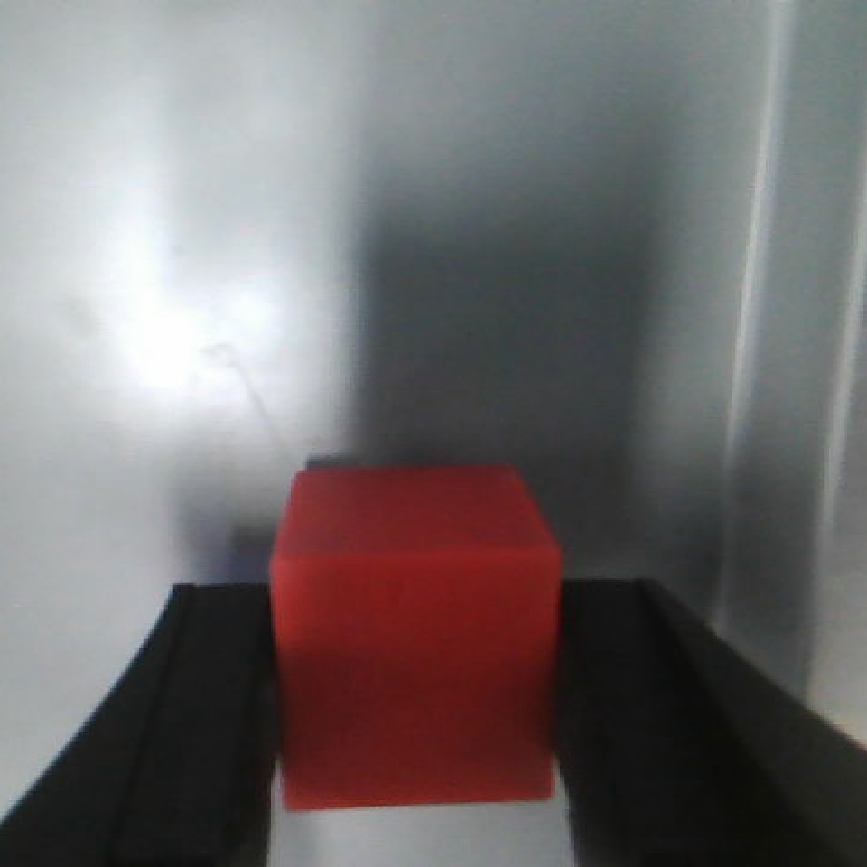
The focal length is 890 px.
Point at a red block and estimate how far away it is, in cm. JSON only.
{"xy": [416, 587], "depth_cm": 11.0}
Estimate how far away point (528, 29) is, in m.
0.129
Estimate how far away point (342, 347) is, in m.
0.140
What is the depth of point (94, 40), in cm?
12.8
